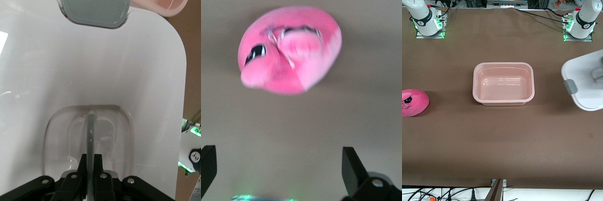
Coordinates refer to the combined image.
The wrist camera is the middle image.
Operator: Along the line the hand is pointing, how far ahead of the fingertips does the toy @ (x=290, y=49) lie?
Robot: about 99 mm
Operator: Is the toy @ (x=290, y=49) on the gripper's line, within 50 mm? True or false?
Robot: false
